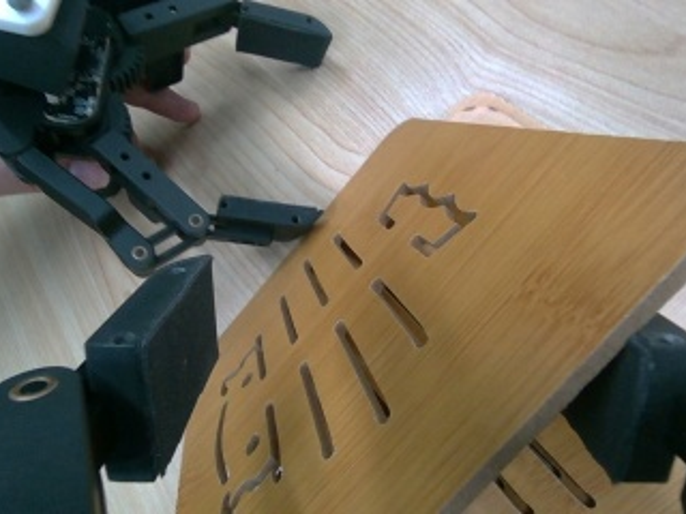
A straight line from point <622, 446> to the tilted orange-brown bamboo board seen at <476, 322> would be 2.6 cm long.
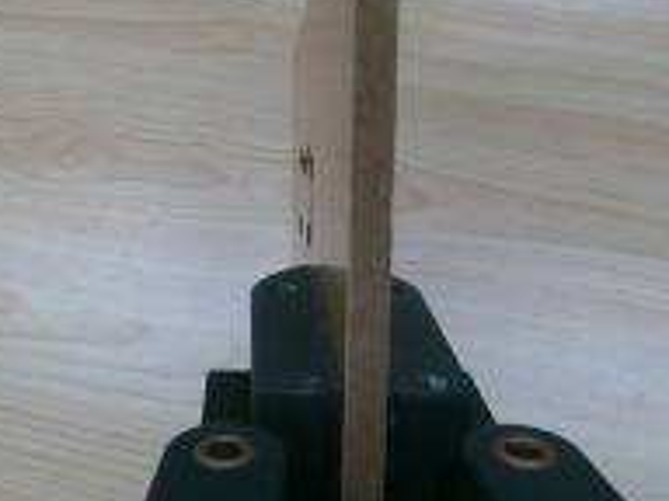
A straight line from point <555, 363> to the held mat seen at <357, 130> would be 17.6 cm long.
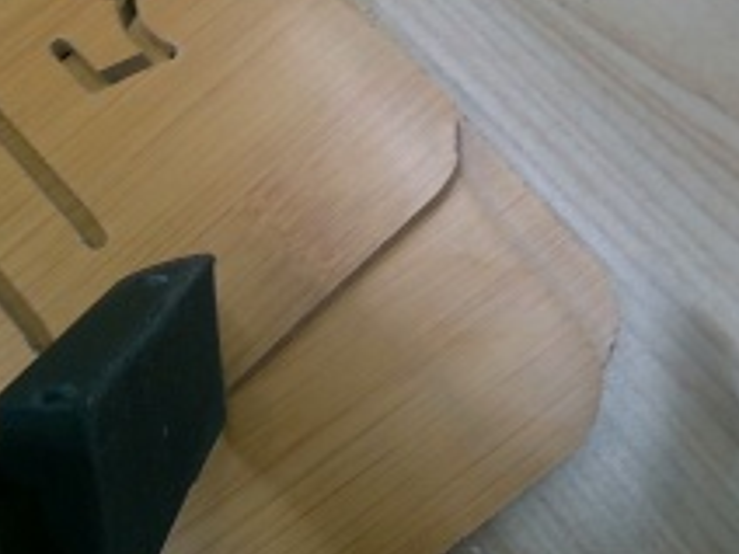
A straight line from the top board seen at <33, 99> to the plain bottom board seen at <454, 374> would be 7.0 cm long.
